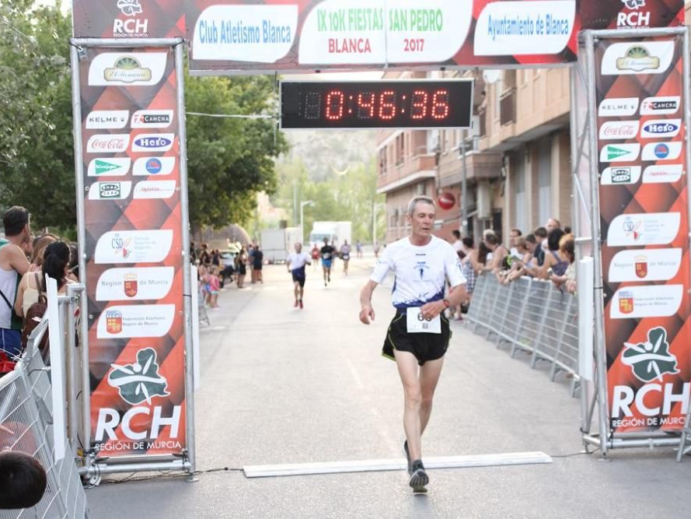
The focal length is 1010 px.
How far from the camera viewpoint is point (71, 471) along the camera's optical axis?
5.24 metres

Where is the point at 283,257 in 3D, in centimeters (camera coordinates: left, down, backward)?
(490, -18, -7954)

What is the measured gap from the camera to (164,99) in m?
7.52

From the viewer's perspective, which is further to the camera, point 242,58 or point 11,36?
point 11,36

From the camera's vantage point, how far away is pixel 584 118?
327 inches

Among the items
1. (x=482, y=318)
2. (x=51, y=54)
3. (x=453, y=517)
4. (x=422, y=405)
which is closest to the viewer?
(x=453, y=517)

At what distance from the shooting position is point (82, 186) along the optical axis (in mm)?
7393

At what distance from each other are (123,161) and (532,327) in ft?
26.5

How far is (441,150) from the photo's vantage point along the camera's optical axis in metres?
43.2

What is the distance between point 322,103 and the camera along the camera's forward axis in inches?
355

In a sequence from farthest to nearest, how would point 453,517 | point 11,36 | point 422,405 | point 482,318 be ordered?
point 482,318 → point 11,36 → point 422,405 → point 453,517

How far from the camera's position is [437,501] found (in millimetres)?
6554

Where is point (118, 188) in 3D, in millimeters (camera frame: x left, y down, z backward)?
(1679, -523, -7460)

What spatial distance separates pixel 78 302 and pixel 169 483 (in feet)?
5.51

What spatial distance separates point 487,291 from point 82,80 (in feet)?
38.2

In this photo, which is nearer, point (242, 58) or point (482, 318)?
point (242, 58)

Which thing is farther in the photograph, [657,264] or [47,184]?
[47,184]

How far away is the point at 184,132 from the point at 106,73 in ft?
2.35

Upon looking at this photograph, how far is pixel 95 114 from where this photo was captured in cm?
746

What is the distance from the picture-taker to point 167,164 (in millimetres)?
7493

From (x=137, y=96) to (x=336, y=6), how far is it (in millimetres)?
1724

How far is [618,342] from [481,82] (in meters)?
21.2

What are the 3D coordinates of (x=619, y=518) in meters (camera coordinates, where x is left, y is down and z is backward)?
(-1.64, 1.55, -6.04)
